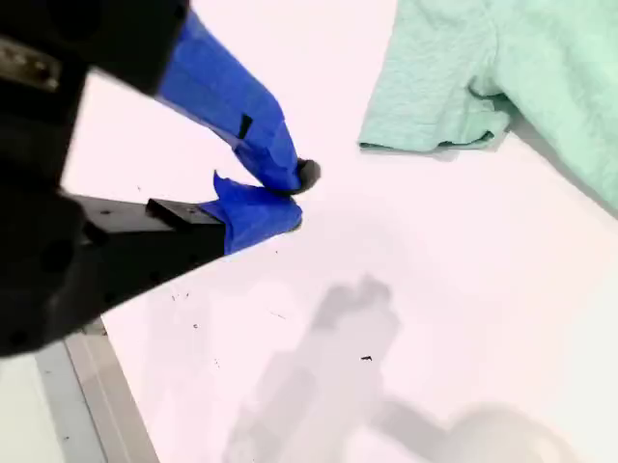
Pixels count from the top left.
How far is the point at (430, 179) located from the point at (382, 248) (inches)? 1.5 inches
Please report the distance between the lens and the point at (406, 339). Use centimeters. 15.7 centimeters
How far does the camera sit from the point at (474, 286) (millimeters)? 147 millimeters
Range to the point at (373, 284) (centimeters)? 17.3 centimeters
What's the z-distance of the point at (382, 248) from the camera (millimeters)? 175 millimeters
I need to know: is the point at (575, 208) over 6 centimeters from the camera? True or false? true
